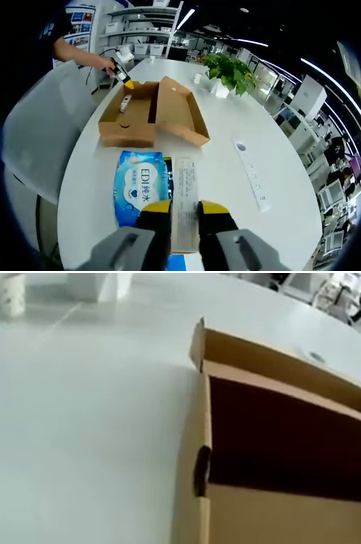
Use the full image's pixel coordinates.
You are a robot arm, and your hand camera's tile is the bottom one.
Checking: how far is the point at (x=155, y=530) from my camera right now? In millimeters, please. 175 millimeters
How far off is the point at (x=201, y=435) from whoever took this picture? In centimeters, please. 13.6 centimeters
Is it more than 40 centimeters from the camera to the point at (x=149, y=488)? No
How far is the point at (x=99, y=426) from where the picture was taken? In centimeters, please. 24.1 centimeters
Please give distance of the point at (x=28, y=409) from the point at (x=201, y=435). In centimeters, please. 20.6 centimeters
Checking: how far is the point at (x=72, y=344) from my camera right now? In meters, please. 0.345 meters
